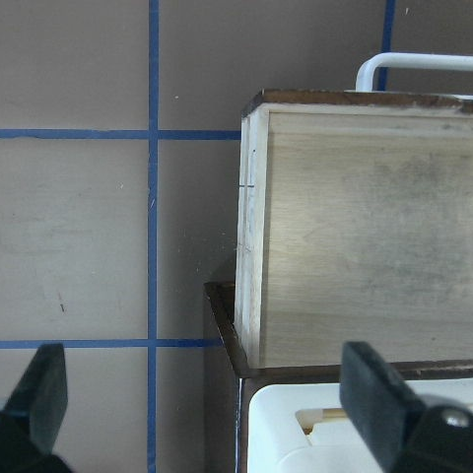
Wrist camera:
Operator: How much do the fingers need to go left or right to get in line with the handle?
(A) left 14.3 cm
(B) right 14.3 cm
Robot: B
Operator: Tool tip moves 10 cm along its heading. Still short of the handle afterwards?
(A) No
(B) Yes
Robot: B
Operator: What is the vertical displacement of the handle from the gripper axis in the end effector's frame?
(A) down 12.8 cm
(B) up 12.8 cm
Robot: B
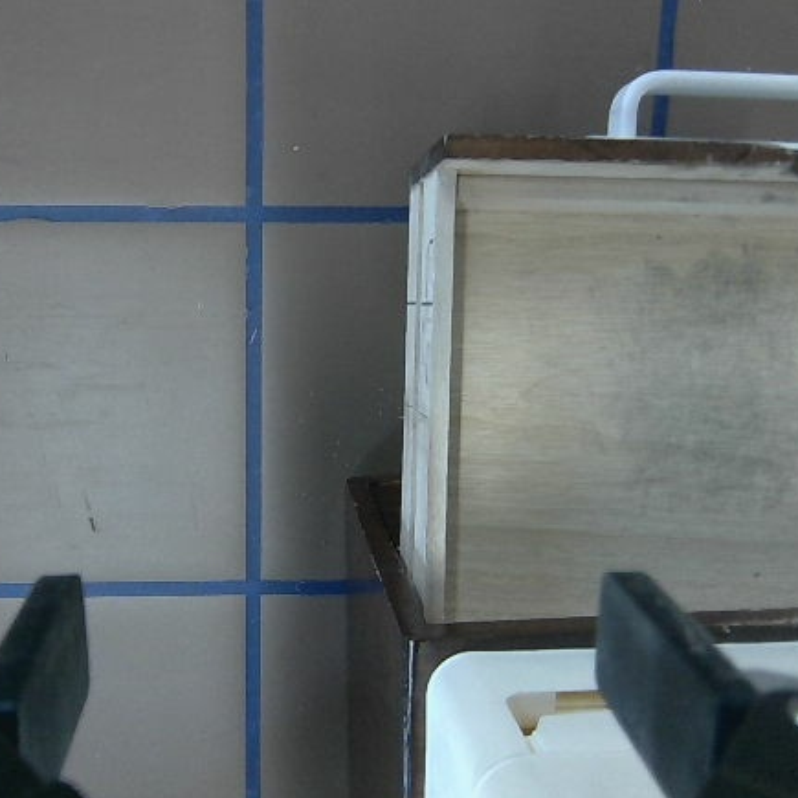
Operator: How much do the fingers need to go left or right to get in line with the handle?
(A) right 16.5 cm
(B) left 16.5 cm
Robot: A
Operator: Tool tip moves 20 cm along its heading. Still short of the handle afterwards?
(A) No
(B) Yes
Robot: B
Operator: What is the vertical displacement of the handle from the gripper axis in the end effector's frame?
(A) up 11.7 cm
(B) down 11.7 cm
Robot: A
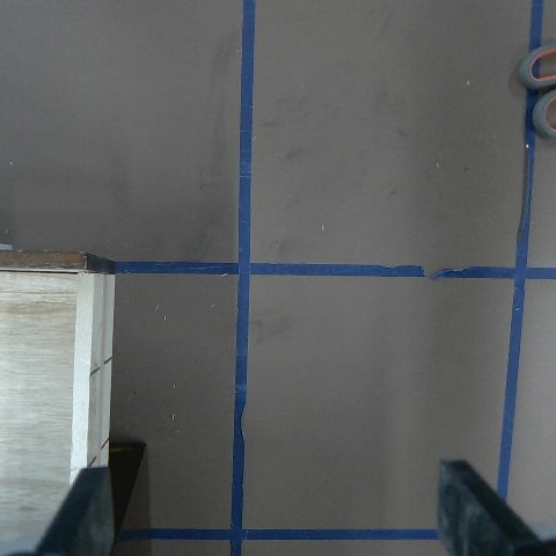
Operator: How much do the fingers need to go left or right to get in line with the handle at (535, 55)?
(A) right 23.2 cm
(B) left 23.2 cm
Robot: A
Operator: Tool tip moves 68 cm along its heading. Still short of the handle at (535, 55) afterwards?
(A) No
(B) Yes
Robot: A
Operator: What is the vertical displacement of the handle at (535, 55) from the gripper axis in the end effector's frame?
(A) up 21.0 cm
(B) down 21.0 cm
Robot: A
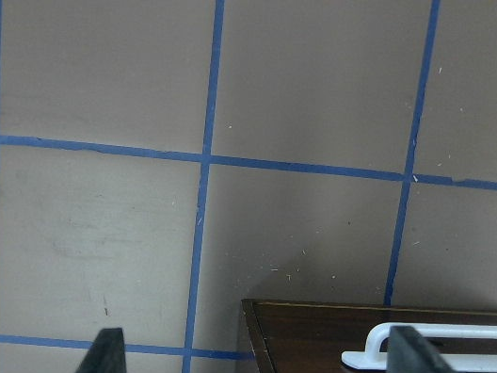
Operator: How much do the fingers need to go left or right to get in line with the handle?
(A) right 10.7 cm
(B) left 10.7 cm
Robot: A
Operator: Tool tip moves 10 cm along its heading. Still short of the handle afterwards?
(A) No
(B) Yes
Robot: B
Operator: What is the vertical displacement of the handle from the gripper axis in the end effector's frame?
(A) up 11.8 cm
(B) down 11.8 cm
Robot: B
